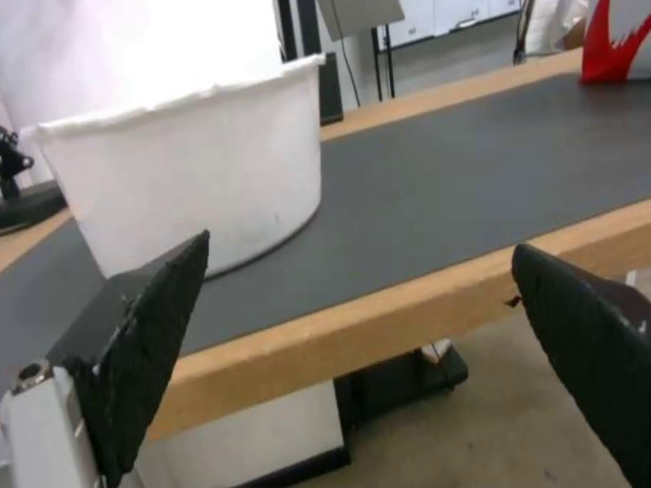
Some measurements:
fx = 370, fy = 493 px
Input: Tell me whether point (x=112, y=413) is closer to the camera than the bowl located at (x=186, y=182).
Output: yes
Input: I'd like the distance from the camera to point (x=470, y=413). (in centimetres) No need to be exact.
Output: 115 cm, roughly.
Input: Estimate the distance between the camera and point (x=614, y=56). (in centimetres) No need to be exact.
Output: About 47 cm from the camera.
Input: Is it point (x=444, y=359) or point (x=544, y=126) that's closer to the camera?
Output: Point (x=544, y=126) sits closer.
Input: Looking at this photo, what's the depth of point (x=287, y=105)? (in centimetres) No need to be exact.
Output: The depth is 26 cm.
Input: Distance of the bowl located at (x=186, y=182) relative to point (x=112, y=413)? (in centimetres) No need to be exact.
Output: I'd say 18 cm.
